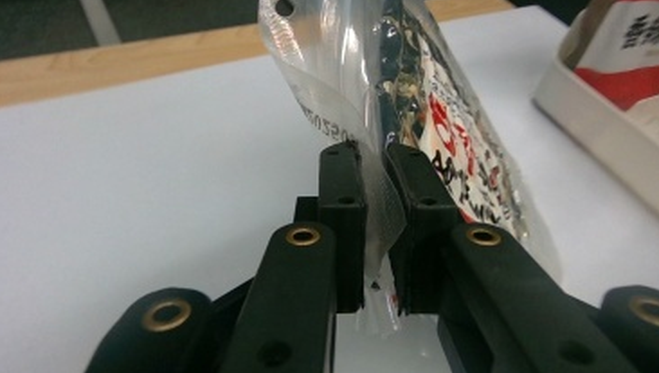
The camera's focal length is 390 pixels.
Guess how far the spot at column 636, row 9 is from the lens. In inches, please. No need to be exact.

12 in.

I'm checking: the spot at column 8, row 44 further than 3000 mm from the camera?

No.

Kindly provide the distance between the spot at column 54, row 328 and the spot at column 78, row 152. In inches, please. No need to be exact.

5 in.

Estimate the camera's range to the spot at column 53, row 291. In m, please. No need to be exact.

0.20 m.

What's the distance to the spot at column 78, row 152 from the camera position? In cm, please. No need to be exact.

26 cm.

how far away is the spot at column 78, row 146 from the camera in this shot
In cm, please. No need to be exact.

26 cm.

